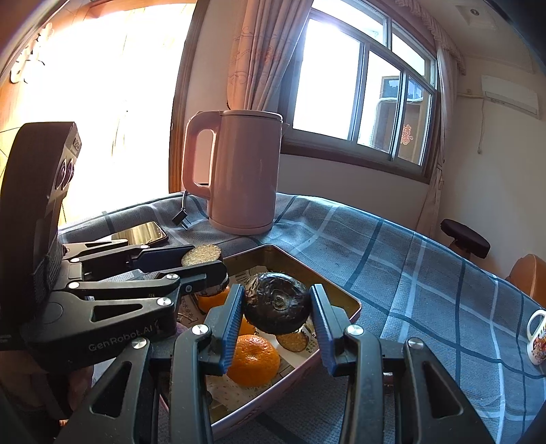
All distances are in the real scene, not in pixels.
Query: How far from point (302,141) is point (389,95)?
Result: about 1009 mm
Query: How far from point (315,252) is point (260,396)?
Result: about 280 mm
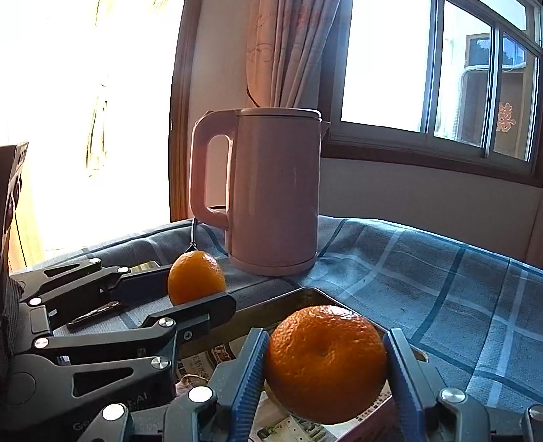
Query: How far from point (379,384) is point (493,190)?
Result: about 1893 mm
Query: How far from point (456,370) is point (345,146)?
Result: about 1060 mm
